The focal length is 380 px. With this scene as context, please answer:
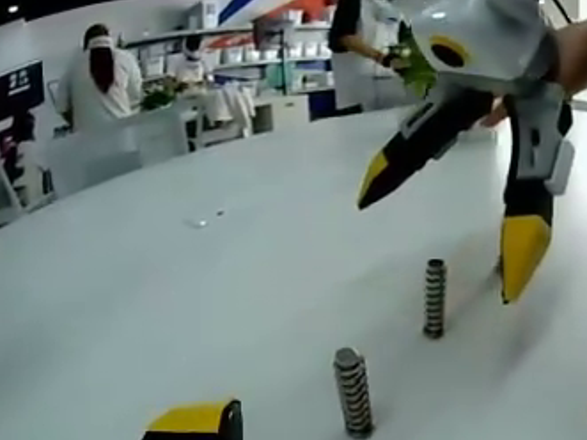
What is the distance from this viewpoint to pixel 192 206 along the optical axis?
614 millimetres

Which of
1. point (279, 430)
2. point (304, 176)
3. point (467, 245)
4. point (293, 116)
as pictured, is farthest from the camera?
point (293, 116)

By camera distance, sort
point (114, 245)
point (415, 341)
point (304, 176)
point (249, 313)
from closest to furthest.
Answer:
point (415, 341) < point (249, 313) < point (114, 245) < point (304, 176)

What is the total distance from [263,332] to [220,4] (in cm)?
468.8

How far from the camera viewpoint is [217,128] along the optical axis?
2600 millimetres

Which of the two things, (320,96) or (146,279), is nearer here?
(146,279)

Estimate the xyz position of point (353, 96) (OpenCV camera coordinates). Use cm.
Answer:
(23.9, -53.1, 153.7)

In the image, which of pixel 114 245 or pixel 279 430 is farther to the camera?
pixel 114 245

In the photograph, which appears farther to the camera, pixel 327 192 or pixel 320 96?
pixel 320 96

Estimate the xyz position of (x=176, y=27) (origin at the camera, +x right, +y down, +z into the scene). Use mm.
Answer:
(-1503, -2197, 3845)

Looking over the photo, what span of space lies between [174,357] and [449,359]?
0.203 m

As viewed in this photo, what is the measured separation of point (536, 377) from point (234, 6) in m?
4.872

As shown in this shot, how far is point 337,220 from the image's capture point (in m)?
0.473

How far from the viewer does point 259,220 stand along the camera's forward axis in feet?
1.665

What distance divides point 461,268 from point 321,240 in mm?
162

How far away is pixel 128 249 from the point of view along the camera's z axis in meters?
0.485

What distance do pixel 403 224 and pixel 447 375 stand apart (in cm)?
24.7

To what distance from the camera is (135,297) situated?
361 mm

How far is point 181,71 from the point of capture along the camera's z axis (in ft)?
11.654

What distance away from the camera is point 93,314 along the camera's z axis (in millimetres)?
337

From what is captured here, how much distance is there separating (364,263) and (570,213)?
29.8 cm

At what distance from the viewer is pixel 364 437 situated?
17.8 centimetres

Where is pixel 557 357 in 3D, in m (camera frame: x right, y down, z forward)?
(0.173, 0.094, 0.193)
